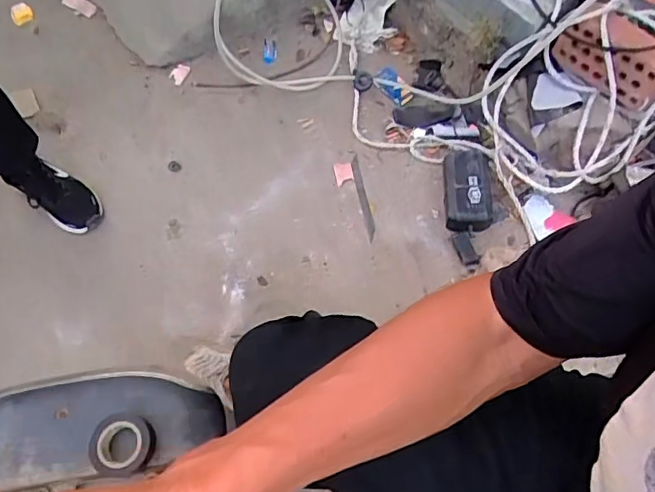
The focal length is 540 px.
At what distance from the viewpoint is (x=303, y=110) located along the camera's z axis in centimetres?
132.2

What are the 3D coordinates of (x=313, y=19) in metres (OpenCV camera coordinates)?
(-0.037, -0.616, 1.468)

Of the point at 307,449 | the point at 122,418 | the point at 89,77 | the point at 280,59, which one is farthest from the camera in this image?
the point at 280,59

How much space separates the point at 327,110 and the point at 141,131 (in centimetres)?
44.5

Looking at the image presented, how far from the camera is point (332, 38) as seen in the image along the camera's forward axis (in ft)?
4.750

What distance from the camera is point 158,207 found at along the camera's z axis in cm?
124.4

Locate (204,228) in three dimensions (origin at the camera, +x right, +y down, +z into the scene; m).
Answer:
(-0.276, -0.038, 1.210)

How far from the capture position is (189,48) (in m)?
1.291

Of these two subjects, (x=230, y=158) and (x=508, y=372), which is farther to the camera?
(x=230, y=158)

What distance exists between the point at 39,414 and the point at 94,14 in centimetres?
111.9

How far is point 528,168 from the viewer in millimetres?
1178

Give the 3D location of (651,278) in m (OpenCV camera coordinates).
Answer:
(0.177, 0.018, 0.295)

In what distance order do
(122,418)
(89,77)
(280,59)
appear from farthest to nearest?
(280,59) > (89,77) > (122,418)

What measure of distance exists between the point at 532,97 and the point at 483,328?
0.959m

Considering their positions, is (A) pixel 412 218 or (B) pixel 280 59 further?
(B) pixel 280 59

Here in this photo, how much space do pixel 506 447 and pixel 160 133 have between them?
1.062 m

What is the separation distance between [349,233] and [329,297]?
0.496 feet

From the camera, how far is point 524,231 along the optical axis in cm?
115.3

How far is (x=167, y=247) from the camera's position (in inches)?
45.59

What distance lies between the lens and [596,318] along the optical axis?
0.318 metres

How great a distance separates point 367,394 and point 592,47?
1.058m

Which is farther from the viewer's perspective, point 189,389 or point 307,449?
point 189,389

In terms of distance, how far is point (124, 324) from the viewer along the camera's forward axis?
106.6 centimetres
